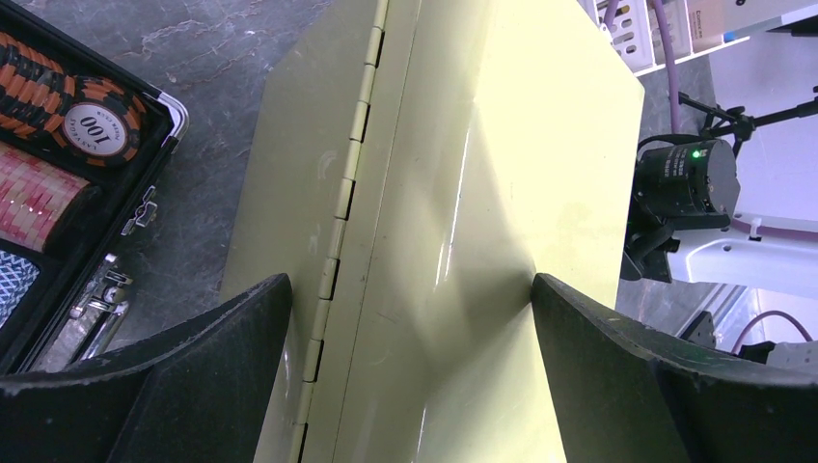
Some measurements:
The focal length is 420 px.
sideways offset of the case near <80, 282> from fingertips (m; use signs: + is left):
0.158
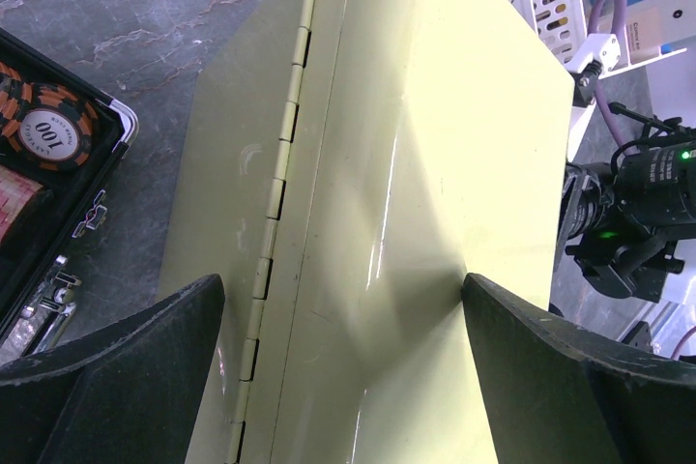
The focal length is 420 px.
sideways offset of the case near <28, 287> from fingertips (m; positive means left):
0.154
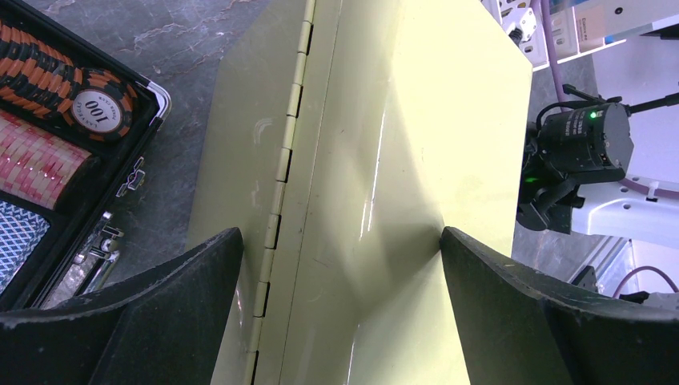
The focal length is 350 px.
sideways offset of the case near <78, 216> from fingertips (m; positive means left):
0.154
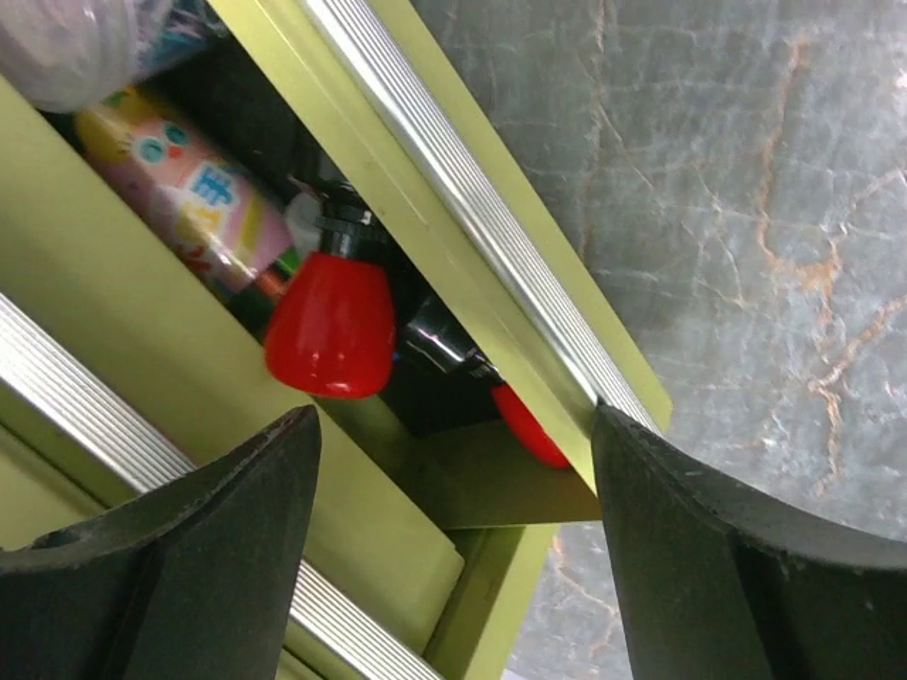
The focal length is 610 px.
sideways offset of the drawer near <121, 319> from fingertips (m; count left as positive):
0.082
